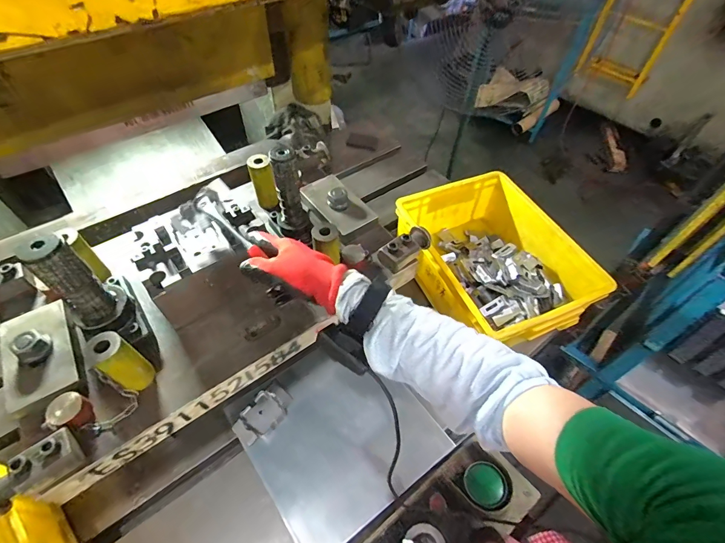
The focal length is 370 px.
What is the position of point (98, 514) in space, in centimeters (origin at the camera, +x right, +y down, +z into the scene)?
(-37.6, 34.6, 52.1)

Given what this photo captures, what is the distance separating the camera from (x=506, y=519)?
2.035ft

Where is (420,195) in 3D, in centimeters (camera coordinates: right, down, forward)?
(11.9, -15.8, 75.6)

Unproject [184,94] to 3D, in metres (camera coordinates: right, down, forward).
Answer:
(-0.151, -0.150, 0.310)

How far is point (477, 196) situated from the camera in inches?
32.81

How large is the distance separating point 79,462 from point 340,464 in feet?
1.087

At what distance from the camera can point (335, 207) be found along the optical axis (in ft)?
2.213

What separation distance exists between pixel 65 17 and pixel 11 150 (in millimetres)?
227

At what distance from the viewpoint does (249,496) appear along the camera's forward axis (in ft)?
1.883

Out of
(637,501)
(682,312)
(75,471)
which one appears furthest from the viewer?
(682,312)

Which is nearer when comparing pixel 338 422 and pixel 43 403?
pixel 43 403

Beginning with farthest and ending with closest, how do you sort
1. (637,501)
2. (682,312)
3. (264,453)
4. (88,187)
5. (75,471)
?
(88,187) > (682,312) > (264,453) > (75,471) > (637,501)

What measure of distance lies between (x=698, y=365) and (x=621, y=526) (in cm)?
102.4

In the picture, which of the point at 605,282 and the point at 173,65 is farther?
the point at 605,282

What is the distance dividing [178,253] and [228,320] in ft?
0.405

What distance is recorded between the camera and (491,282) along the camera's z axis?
69.6 cm

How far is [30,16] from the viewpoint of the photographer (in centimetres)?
10.4

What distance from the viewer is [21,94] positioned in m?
0.245

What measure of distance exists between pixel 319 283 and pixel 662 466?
311mm

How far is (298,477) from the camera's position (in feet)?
1.775

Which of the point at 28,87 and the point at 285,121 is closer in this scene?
the point at 28,87

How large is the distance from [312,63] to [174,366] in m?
0.432

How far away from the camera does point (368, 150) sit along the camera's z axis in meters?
1.023
